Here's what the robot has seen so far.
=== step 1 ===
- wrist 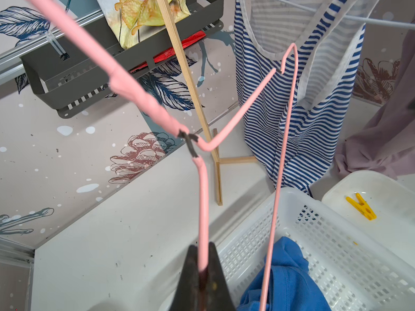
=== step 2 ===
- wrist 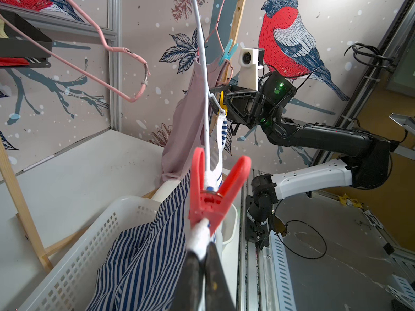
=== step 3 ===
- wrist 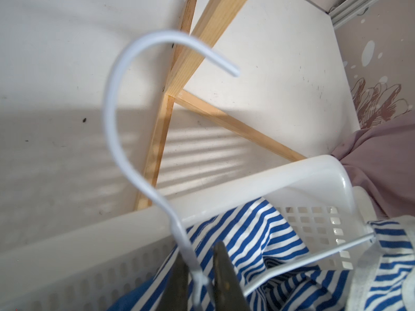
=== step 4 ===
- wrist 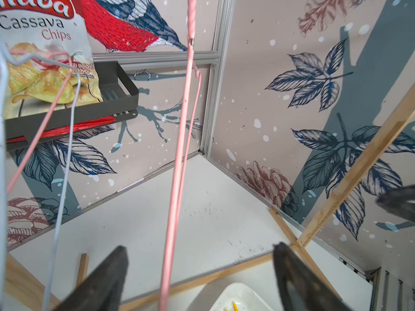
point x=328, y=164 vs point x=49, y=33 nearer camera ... Point x=49, y=33
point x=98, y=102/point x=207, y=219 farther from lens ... Point x=207, y=219
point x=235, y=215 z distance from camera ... 0.633 meters
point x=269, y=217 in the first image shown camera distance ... 0.379 meters
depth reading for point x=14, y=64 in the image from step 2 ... 0.345 meters
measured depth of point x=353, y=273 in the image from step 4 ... 0.541 meters
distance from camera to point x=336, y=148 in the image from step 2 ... 0.456 meters
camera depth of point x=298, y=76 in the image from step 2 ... 0.707 meters
